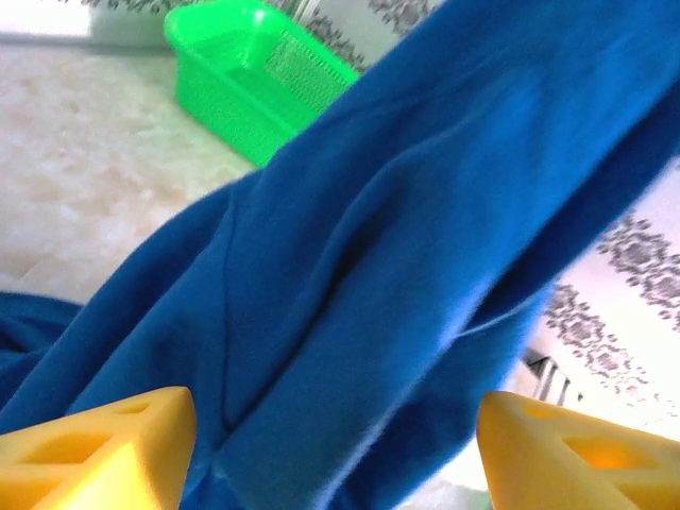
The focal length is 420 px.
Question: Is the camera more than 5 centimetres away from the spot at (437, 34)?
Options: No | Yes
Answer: Yes

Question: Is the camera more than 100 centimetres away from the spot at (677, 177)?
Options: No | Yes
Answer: No

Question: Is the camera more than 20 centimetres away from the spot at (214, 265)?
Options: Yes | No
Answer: No

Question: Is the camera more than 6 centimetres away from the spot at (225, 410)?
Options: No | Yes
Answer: Yes

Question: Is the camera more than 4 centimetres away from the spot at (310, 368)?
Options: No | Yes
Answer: Yes

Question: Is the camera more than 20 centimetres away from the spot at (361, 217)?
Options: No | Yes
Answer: No

